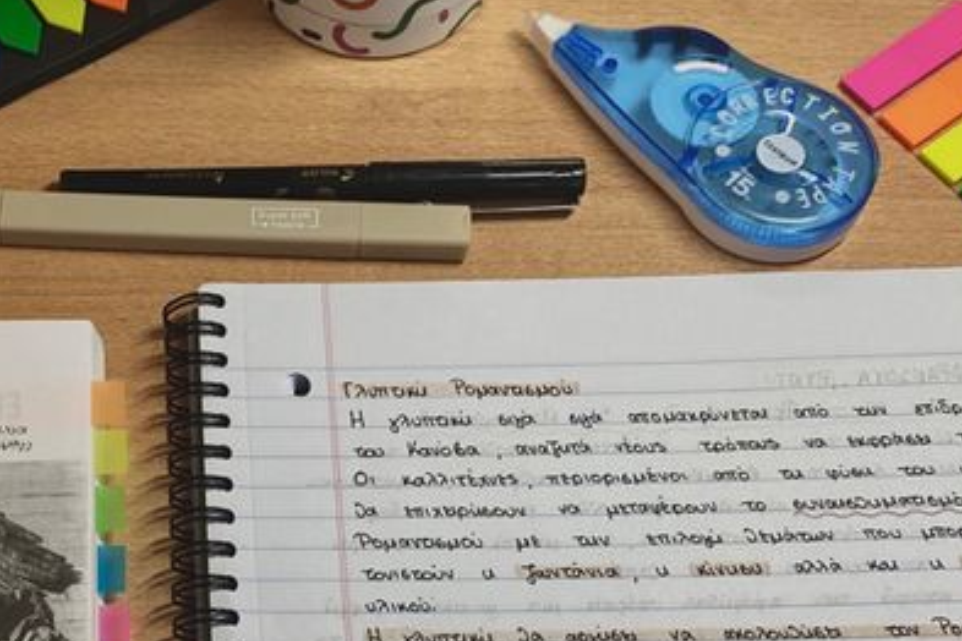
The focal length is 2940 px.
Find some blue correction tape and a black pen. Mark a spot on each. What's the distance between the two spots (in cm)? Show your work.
Blue correction tape: pixel (720, 133), depth ~ 67.5 cm
Black pen: pixel (365, 182), depth ~ 67.5 cm
Offset in the image plane ~ 8.2 cm
Depth offset = 67.5 - 67.5 = 0.0 cm
Straight-line distance = sqrt(offset in the image plane**2 + depth offset**2) = sqrt(8.2**2 + 0.0**2) = 8.2 cm
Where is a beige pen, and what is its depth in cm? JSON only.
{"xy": [177, 223], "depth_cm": 66.9}
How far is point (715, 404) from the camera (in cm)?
64.9
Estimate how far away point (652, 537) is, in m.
0.63
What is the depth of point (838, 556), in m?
0.63
